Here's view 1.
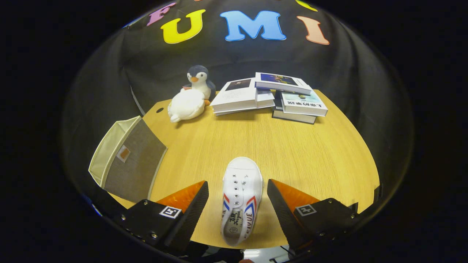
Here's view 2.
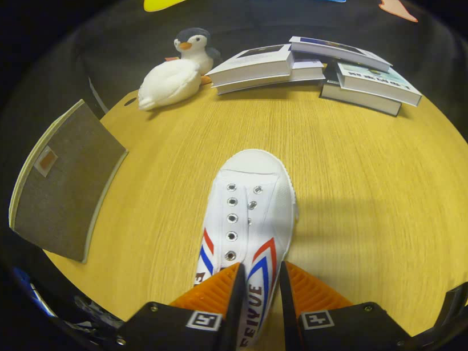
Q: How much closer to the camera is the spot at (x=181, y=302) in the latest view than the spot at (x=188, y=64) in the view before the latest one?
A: 51.9 cm
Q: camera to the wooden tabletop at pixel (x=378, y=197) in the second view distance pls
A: 17.0 cm
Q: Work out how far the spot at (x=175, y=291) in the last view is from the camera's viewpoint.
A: 17.1 cm
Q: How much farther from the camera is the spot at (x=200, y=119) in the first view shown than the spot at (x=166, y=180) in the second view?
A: 20.3 cm
